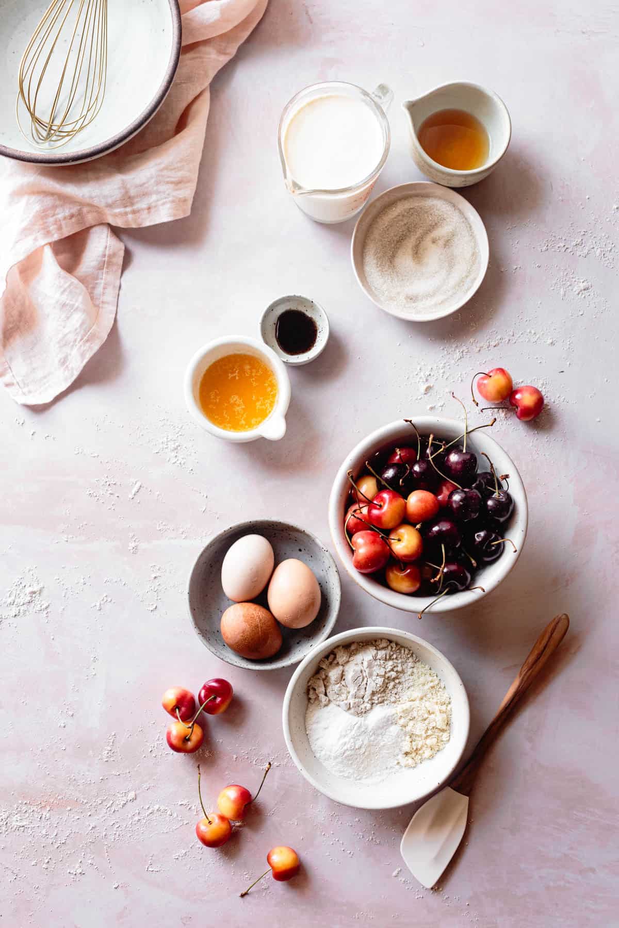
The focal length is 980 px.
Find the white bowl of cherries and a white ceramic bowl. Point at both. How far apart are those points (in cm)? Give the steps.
White bowl of cherries: at (429, 514), depth ≈ 76.1 cm
White ceramic bowl: at (408, 438), depth ≈ 79.7 cm
Difference in the image plane ≈ 6.2 cm
Depth difference = 79.7 − 76.1 = 3.6 cm
Distance = √(difference in the image plane² + depth difference²) = √(6.2² + 3.6²) = 7.2 cm
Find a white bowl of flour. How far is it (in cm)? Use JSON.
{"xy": [376, 718], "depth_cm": 81.2}
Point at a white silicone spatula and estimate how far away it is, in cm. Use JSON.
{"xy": [454, 798], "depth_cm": 85.3}
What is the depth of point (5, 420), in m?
0.893
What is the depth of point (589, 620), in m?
0.871
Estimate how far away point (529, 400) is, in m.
0.857
